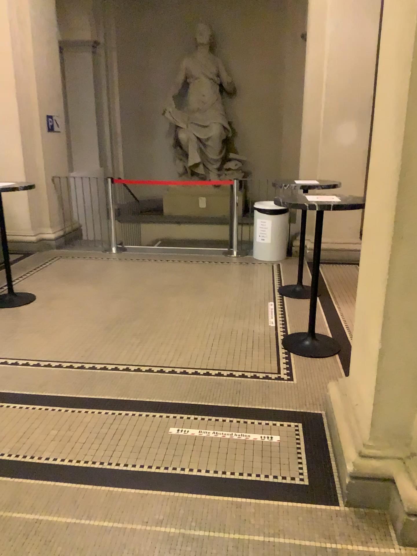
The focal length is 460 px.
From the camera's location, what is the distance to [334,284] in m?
4.97

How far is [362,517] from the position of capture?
1.90m

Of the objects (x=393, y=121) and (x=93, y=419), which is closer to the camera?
(x=393, y=121)

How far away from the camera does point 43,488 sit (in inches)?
81.7

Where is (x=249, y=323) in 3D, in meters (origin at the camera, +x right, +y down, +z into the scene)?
(0.36, 0.44, 3.91)

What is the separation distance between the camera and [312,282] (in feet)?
11.1

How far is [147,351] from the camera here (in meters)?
3.41

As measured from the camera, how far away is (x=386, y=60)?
175cm

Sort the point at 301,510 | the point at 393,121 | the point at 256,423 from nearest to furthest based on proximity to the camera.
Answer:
the point at 393,121 < the point at 301,510 < the point at 256,423

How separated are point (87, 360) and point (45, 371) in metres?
0.29

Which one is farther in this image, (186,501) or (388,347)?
(186,501)

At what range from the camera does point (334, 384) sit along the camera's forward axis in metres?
2.45

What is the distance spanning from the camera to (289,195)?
428 cm

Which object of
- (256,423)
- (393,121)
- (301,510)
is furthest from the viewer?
(256,423)

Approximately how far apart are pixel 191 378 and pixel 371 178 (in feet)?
5.72

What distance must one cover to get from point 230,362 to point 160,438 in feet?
3.13

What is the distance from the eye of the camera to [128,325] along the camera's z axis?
12.7 feet

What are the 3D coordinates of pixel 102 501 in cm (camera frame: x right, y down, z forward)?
(-46, 99, 200)

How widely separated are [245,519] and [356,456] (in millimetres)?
537

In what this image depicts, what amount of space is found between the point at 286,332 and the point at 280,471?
1.71m

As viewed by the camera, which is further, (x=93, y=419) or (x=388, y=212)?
(x=93, y=419)

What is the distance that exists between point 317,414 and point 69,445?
4.43ft

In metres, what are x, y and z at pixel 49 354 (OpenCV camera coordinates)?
(-1.15, 0.60, 3.38)
